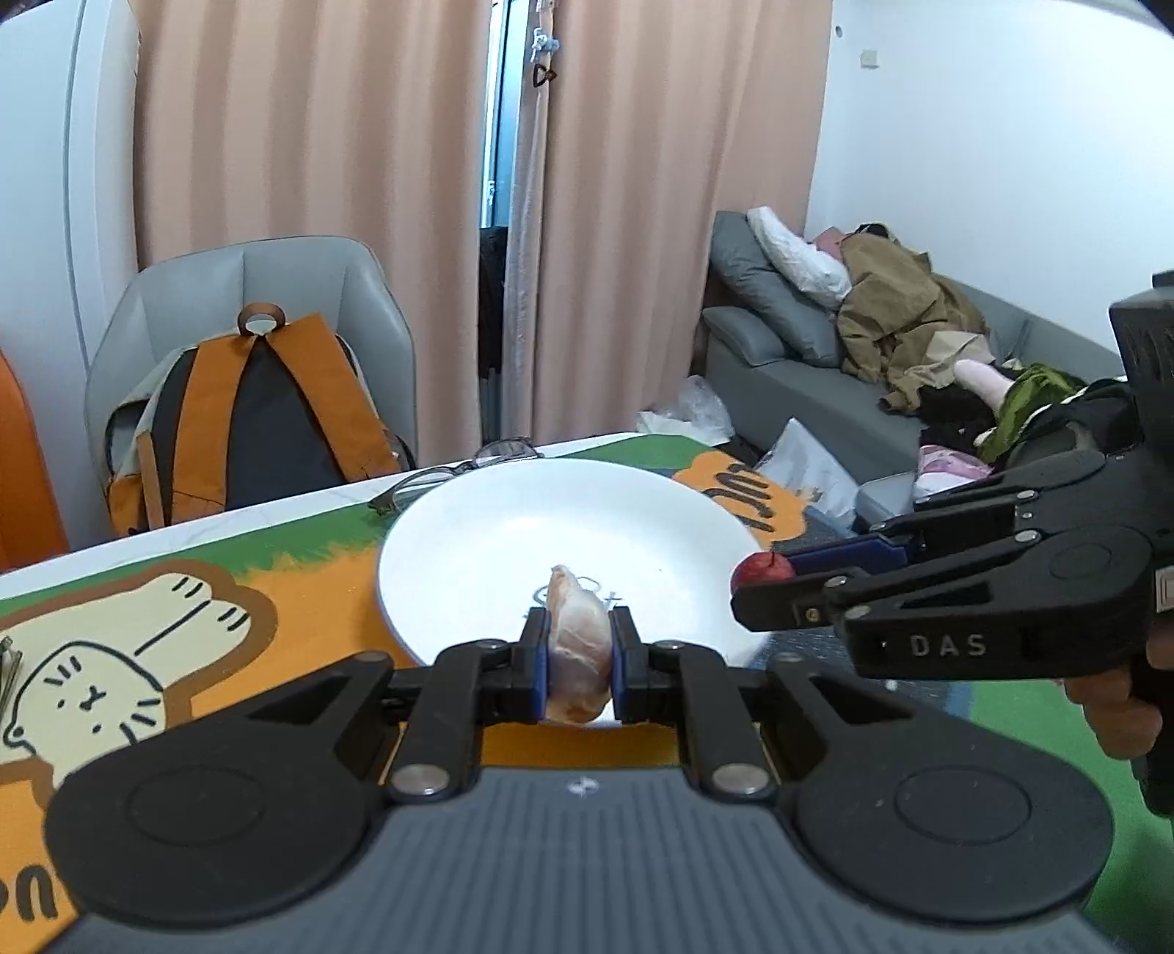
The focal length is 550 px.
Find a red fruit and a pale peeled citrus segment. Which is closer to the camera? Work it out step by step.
Red fruit: pixel (760, 569), depth ≈ 19.0 cm
Pale peeled citrus segment: pixel (580, 654), depth ≈ 13.2 cm
Depths: 13.2 < 19.0
Closer to the camera: pale peeled citrus segment
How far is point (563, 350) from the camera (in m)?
1.700
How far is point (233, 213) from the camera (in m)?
0.978
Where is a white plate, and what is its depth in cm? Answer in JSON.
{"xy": [514, 536], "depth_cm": 32.8}
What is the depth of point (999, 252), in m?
1.546
